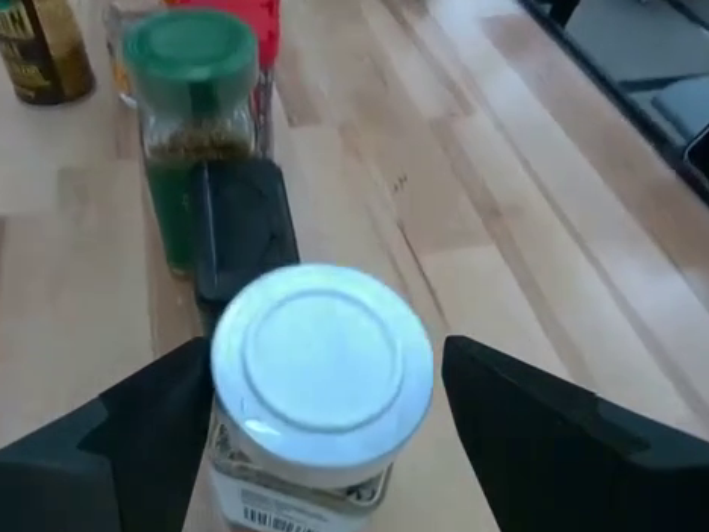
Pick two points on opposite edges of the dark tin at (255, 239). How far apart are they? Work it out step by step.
Physical span ≈ 3.0 cm
Edge pixels: (195, 250), (294, 232)
Apparent span = √((294 − 195)² + (250 − 232)²) = 101 px
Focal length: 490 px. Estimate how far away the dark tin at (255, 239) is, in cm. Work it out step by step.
Distance = focal length × physical span / apparent span = 490 × 3.0 / 101 = 14.6 cm
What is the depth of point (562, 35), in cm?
38.7
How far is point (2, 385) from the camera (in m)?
0.199
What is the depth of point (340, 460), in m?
0.087
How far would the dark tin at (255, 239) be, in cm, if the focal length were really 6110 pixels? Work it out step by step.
Distance = focal length × physical span / apparent span = 6110 × 3.0 / 101 = 181.5 cm
